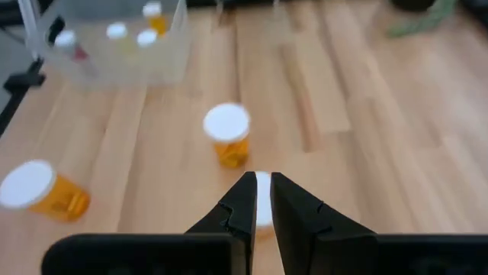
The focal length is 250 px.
Find the offset of the bottle at (153, 19) from the fingertip point, expressed in the gripper frame. Report lengths in cm.
Answer: 14.6 centimeters left, 9.4 centimeters up, 31.4 centimeters forward
I'd like to know the vertical offset, gripper frame, from my fingers' line to the round white cap at (116, 29). Report lengths in cm.
Answer: 7.9 centimeters up
How much do the fingers need to go left or right to get in line with the round white cap at (116, 29) in cm?
Answer: 19.2 centimeters left
I need the approach-axis distance from the fingertips to the round white cap at (116, 29). Report lengths in cm.
Answer: about 28.6 centimeters
